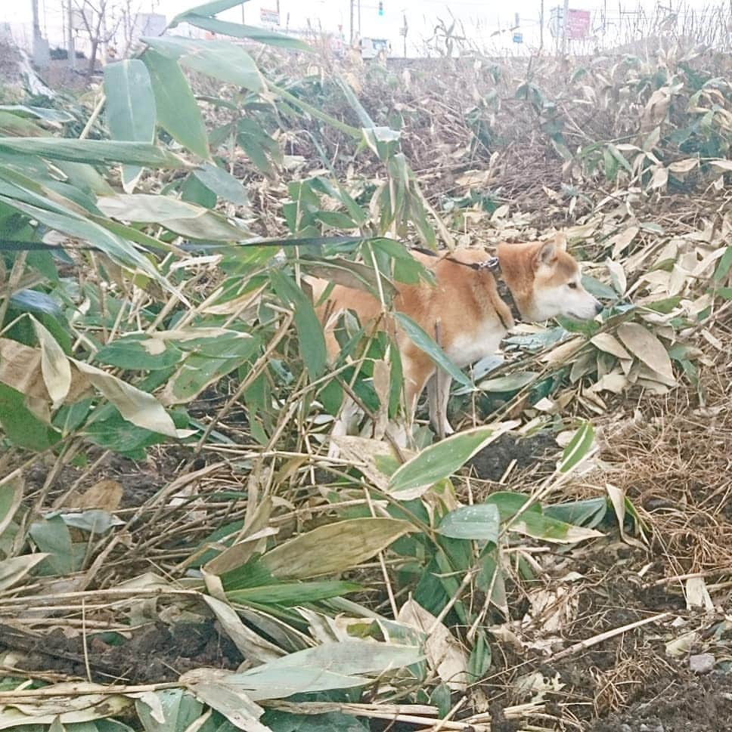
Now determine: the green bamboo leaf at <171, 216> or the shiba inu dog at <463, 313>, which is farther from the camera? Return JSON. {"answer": "shiba inu dog"}
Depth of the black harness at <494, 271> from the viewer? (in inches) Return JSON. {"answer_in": 99.5}
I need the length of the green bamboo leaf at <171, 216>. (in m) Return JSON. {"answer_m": 0.192}
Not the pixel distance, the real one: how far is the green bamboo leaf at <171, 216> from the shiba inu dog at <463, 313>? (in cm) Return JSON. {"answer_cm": 108.4}
